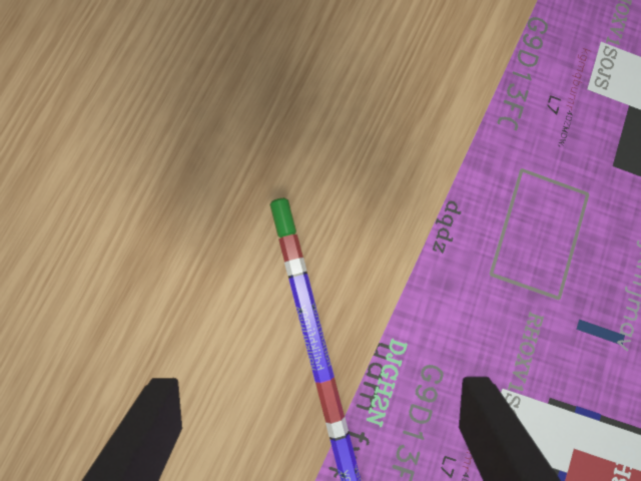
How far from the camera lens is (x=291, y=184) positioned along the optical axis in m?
0.18

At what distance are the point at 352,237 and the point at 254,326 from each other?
0.05 meters

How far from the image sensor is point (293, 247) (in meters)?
0.17

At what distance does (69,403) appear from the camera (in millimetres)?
162

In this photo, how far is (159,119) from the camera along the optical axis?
17.4cm

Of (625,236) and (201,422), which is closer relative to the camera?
(201,422)

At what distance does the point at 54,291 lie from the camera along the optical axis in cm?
16.5

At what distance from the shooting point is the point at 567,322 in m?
0.18

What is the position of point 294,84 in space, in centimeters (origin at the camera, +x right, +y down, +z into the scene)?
(-1.0, -6.1, 18.0)

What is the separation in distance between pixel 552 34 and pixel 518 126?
44 mm

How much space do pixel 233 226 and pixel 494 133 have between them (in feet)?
0.37

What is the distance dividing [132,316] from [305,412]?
0.07m

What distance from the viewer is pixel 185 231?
171 mm

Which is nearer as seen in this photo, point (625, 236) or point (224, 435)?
point (224, 435)

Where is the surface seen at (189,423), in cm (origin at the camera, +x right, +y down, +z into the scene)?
(-4.7, 6.6, 16.5)

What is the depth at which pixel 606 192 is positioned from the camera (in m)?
0.19
